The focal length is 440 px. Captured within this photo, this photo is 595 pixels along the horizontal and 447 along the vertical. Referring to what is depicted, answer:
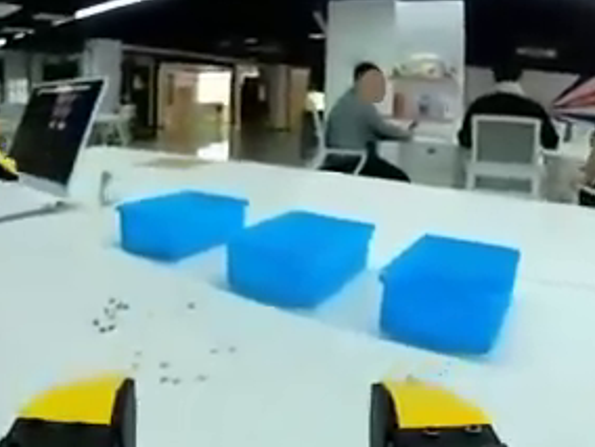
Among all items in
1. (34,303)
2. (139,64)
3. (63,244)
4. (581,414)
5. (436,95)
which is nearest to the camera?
(581,414)

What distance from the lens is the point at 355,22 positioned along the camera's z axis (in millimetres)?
4324

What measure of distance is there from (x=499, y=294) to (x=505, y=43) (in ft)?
15.964

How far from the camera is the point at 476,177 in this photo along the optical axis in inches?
104.29

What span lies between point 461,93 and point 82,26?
13.595ft

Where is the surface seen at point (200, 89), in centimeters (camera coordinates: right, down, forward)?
(-101.5, -140.6, 441.8)

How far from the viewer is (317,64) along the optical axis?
4428 mm

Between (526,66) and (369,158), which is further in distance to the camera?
(526,66)

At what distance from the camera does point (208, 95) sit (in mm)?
4432

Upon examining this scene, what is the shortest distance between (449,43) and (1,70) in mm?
5015

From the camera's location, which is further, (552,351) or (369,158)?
(369,158)

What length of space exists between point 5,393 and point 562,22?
17.595 ft

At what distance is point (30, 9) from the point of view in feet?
13.408

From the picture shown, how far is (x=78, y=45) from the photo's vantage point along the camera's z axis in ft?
14.080

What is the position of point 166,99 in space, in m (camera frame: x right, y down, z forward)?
(-1.392, -1.315, 4.450)

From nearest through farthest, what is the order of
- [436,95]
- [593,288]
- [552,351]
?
[552,351] < [593,288] < [436,95]

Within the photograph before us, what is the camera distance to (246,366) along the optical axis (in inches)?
12.99

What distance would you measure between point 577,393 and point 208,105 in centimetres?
454.3

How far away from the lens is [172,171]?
3.977 ft

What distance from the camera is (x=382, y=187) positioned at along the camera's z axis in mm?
1107

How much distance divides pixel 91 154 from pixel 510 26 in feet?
14.849

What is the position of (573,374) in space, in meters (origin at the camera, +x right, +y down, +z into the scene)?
(0.234, 0.132, 0.307)
